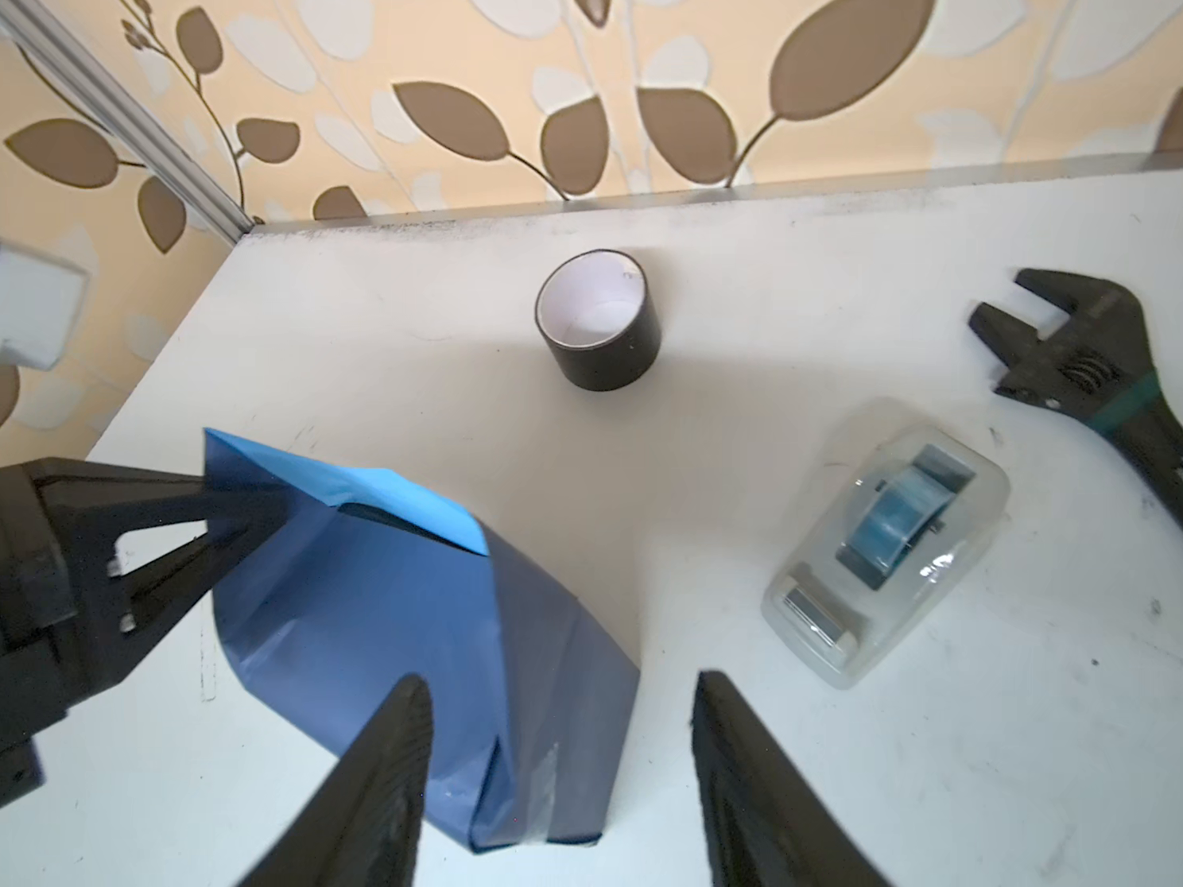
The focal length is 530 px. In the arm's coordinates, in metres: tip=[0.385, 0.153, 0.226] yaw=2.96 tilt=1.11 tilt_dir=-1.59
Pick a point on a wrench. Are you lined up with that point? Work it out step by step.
Wrench: at (1143, 421)
Where the gripper would land if lowered vertically: (697, 765)
Error right in the picture ~ 0.235 m
Error up in the picture ~ 0.126 m
Picture right, in the arm's axes = (cos(yaw), sin(yaw)) = (cos(2.96), sin(2.96)) = (-0.984, 0.181)
Picture up, in the arm's axes = (-sin(yaw), cos(yaw)) = (-0.181, -0.984)
Move = error right * picture right + error up * picture up = 0.235 * (-0.984, 0.181) + 0.126 * (-0.181, -0.984) = (-0.254, -0.081) m
New position = tip + move = (0.385, 0.153) + (-0.254, -0.081) = (0.131, 0.072) m
Length of the move = sqrt((-0.254)**2 + (-0.081)**2) = 0.267 m
Lined up (within 0.02 m)? 0.267 >= 0.02, so no
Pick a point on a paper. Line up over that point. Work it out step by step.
Paper: at (401, 635)
Where the gripper would land if lowered vertically: (697, 765)
Error right in the picture ~ -0.088 m
Error up in the picture ~ 0.034 m
Picture right, in the arm's axes = (cos(yaw), sin(yaw)) = (cos(2.96), sin(2.96)) = (-0.984, 0.181)
Picture up, in the arm's axes = (-sin(yaw), cos(yaw)) = (-0.181, -0.984)
Move = error right * picture right + error up * picture up = -0.088 * (-0.984, 0.181) + 0.034 * (-0.181, -0.984) = (0.080, -0.049) m
New position = tip + move = (0.385, 0.153) + (0.080, -0.049) = (0.465, 0.104) m
Length of the move = sqrt(0.080**2 + (-0.049)**2) = 0.094 m
Lined up before moving (within 0.02 m)? 0.094 >= 0.02, so no
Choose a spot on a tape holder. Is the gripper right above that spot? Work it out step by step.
Tape holder: at (888, 544)
Where the gripper would land if lowered vertically: (697, 765)
Error right in the picture ~ 0.100 m
Error up in the picture ~ 0.072 m
Picture right, in the arm's axes = (cos(yaw), sin(yaw)) = (cos(2.96), sin(2.96)) = (-0.984, 0.181)
Picture up, in the arm's axes = (-sin(yaw), cos(yaw)) = (-0.181, -0.984)
Move = error right * picture right + error up * picture up = 0.100 * (-0.984, 0.181) + 0.072 * (-0.181, -0.984) = (-0.111, -0.053) m
New position = tip + move = (0.385, 0.153) + (-0.111, -0.053) = (0.274, 0.100) m
Length of the move = sqrt((-0.111)**2 + (-0.053)**2) = 0.123 m
Lined up (within 0.02 m)? 0.123 >= 0.02, so no
